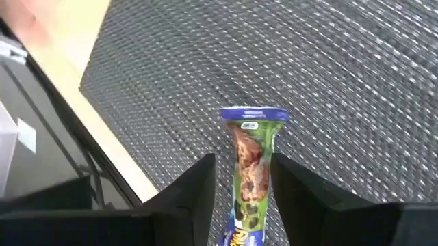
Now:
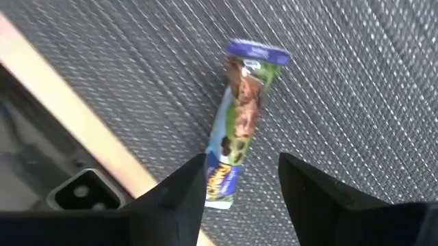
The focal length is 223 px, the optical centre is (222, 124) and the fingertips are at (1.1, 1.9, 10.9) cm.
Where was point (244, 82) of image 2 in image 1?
[241, 145]
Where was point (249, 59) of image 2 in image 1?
[246, 121]
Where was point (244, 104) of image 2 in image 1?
[246, 167]
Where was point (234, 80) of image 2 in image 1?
[235, 145]
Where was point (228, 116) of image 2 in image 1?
[235, 181]
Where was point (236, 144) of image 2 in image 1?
[246, 208]
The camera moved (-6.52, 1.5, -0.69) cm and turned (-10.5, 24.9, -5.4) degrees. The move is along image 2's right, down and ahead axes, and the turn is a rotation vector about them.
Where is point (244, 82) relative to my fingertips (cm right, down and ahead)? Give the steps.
In image 1: (241, 145)
Lens distortion: small
Without the rotation = (241, 145) rotated by (10.5, -24.9, 5.4) degrees = (140, 100)
Shift in x = 140 − 244 = -104 px
Pixels from centre = 140 − 222 = -82 px
Depth = (focal length × move right − pixels from centre × move ahead) ÷ shift = (223 × (-6.52) − (-82) × (-0.69)) ÷ (-104) = (-1453.96 − 56.58) ÷ (-104) = -1510.54 ÷ (-104) = 14.5 cm
Right of the camera = (x − centre x) × depth ÷ focal length = (244 − 222) × 14.5 ÷ 223 = 1.4 cm
Down from the camera = (y − centre y) × depth ÷ focal length = (82 − 124) × 14.5 ÷ 223 = -2.7 cm
Offset = (right, down, depth) − fingertips = (1.4, -2.7, 14.5) − (1.1, 1.9, 10.9) = (0.3, -4.6, 3.6) cm
Is that point where the fingertips would close? no
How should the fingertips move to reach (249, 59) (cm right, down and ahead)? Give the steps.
In image 1: (246, 121)
Lens distortion: small
Without the rotation = (246, 121) rotated by (10.5, -24.9, 5.4) degrees = (148, 75)
Shift in x = 148 − 249 = -101 px
Pixels from centre = 148 − 222 = -74 px
Depth = (focal length × move right − pixels from centre × move ahead) ÷ shift = (223 × (-6.52) − (-74) × (-0.69)) ÷ (-101) = (-1453.96 − 51.06) ÷ (-101) = -1505.02 ÷ (-101) = 14.9 cm
Right of the camera = (x − centre x) × depth ÷ focal length = (249 − 222) × 14.9 ÷ 223 = 1.8 cm
Down from the camera = (y − centre y) × depth ÷ focal length = (59 − 124) × 14.9 ÷ 223 = -4.3 cm
Offset = (right, down, depth) − fingertips = (1.8, -4.3, 14.9) − (1.1, 1.9, 10.9) = (0.7, -6.2, 4.0) cm
Is that point where the fingertips would close? no
